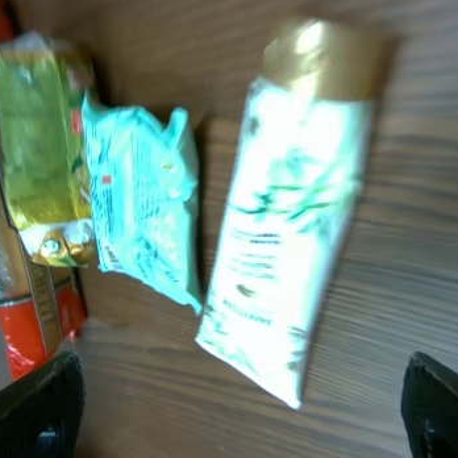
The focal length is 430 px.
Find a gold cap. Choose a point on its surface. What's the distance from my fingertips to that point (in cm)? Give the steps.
Where the fingertips would meet: at (239, 375), depth: about 9.5 cm
Gold cap: at (325, 55), depth: about 16.0 cm
Ahead = object depth - fingertip depth = 16.0 - 9.5 = 6.5 cm
Right of the fingertips: about 3.2 cm
Down from the fingertips: about -9.6 cm
Total distance = sqrt(ahead^2 + right^2 + down^2) = sqrt(6.5^2 + 3.2^2 + (-9.6)^2) = 12.0 cm
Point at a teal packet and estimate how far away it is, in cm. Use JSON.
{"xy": [141, 153], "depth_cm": 24.1}
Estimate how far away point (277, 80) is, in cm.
17.1
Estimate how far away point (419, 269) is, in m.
0.202
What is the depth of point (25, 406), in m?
0.071
